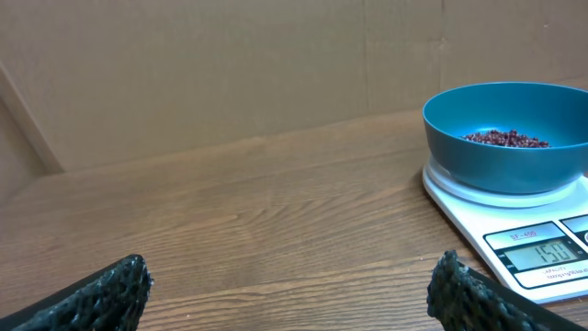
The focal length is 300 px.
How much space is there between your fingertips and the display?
Approximately 10.5 in.

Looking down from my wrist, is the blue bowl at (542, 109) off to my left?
No

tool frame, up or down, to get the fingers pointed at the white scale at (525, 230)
It's down in the gripper's frame.

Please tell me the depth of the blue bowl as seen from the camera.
It's 13.5 in away.

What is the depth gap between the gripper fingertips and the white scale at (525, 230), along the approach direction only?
Around 5.8 in forward.

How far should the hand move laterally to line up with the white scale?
For the white scale: 8.3 in to the right.

